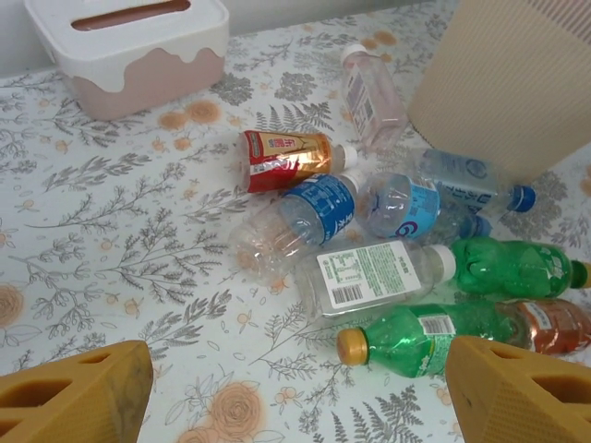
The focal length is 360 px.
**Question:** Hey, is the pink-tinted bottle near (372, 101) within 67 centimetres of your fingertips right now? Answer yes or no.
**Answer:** yes

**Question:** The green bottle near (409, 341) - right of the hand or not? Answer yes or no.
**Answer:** yes

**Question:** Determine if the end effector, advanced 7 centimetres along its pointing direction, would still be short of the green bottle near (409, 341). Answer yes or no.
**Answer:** yes

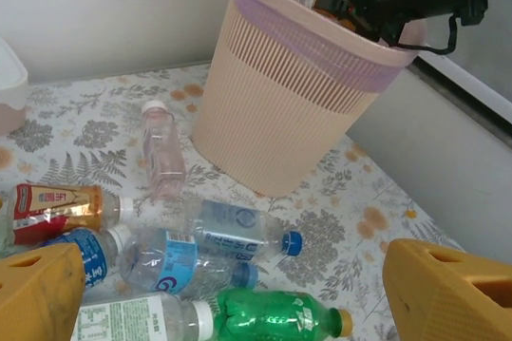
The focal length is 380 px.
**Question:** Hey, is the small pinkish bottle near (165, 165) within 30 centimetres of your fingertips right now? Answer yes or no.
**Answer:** no

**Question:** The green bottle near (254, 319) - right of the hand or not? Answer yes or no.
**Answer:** yes

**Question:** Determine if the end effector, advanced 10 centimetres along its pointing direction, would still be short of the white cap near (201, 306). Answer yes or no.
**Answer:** yes

